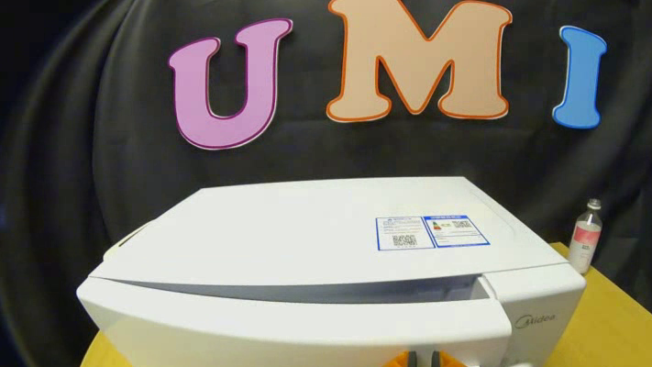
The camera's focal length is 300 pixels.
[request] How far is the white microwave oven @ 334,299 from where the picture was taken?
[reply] It's roughly 14.6 centimetres from the lens.
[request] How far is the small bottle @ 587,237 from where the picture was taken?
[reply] It's roughly 34.2 centimetres from the lens.
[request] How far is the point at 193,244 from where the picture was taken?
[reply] It's roughly 21.0 centimetres from the lens.
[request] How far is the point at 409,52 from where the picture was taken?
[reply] It's roughly 47.8 centimetres from the lens.
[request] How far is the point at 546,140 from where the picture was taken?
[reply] It's roughly 46.8 centimetres from the lens.
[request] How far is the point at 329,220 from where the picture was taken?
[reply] It's roughly 22.6 centimetres from the lens.
